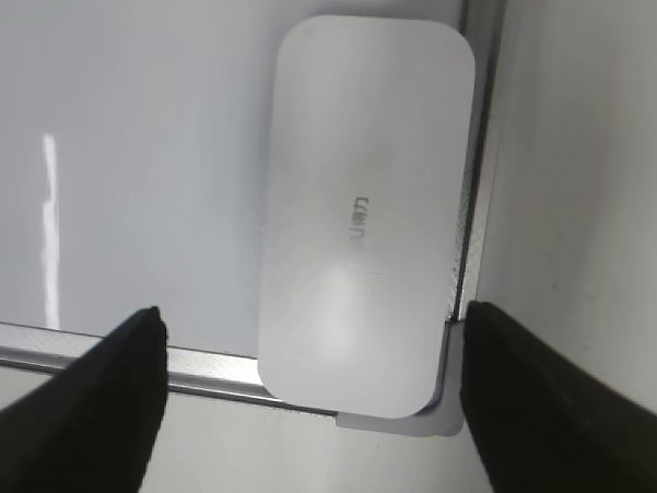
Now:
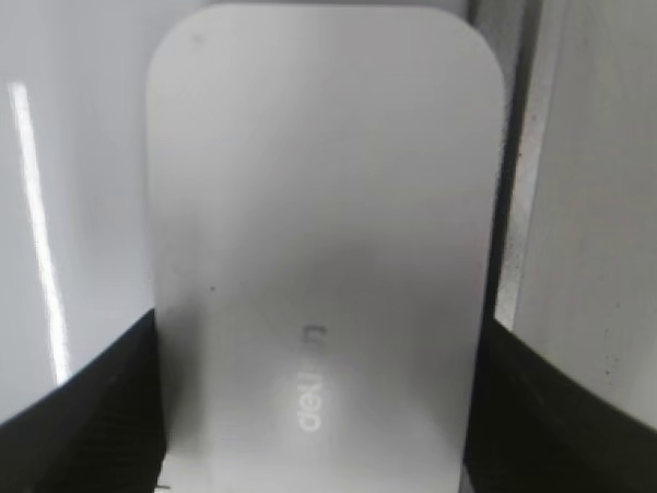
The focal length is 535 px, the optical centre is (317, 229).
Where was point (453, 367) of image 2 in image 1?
[443, 232]
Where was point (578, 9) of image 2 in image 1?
[530, 38]
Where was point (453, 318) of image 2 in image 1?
[444, 200]
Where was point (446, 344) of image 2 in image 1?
[440, 216]
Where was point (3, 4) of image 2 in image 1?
[172, 16]
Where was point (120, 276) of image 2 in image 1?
[221, 199]
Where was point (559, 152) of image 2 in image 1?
[518, 128]
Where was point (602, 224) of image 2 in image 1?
[547, 178]
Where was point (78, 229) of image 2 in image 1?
[197, 164]
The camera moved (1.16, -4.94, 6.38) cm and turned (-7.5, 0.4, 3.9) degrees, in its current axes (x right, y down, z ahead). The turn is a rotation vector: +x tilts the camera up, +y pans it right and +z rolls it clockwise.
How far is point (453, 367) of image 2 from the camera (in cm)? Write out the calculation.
In image 1: (443, 232)
Lens distortion: small
With the camera's turn undone = (443, 232) rotated by (7.5, -0.4, -3.9) degrees = (438, 153)
Disparity in y = 153 - 367 = -214 px
Pixels from centre = 153 - 229 = -76 px
Depth = (focal length * move down - pixels from centre * move ahead) / disparity = (535 * (-4.94) - (-76) * 6.38) / (-214) = (-2642.9 - (-484.88)) / (-214) = -2158.02 / (-214) = 10.1 cm
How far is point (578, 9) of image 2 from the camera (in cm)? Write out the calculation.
In image 1: (530, 38)
Lens distortion: small
With the camera's turn undone = (530, 38) rotated by (7.5, -0.4, -3.9) degrees = (522, -60)
Disparity in y = -60 - 9 = -69 px
Pixels from centre = -60 - 229 = -289 px
Depth = (focal length * move down - pixels from centre * move ahead) / disparity = (535 * (-4.94) - (-289) * 6.38) / (-69) = (-2642.9 - (-1843.82)) / (-69) = -799.08 / (-69) = 11.6 cm
